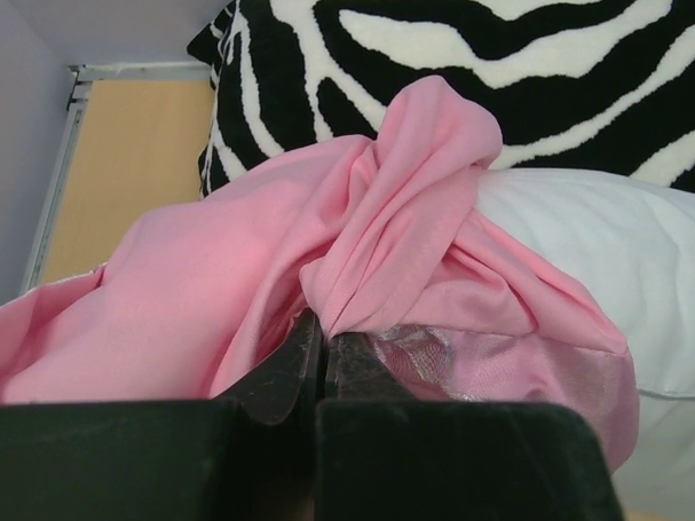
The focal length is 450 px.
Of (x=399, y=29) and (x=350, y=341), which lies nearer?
(x=350, y=341)

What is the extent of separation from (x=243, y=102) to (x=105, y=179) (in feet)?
0.832

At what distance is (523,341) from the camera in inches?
5.88

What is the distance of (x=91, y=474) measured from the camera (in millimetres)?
31

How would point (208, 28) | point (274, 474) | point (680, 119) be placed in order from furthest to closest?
point (208, 28)
point (680, 119)
point (274, 474)

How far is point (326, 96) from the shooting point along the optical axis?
1.346 ft

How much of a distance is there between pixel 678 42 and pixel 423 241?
419mm

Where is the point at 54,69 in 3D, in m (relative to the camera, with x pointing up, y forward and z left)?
(0.265, 0.622, 0.407)

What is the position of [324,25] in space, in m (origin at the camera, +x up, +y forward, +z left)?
(0.226, 0.433, 0.022)

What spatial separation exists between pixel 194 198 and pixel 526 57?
39.4 cm

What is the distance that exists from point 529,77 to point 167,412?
17.54 inches

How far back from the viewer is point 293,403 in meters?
0.073

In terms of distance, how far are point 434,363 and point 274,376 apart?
0.072 meters

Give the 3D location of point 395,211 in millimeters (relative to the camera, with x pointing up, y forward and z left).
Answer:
(16, 143, -15)

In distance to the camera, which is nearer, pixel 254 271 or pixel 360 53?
pixel 254 271

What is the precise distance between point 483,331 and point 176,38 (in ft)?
2.001

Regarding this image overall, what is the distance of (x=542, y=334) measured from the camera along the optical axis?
0.486 ft

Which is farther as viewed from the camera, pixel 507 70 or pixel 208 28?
pixel 208 28

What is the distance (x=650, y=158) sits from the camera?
0.389 m

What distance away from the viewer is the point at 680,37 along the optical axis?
1.316 feet

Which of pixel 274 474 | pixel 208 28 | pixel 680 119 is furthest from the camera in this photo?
pixel 208 28

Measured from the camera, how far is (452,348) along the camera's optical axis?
146mm

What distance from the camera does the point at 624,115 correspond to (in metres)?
0.390
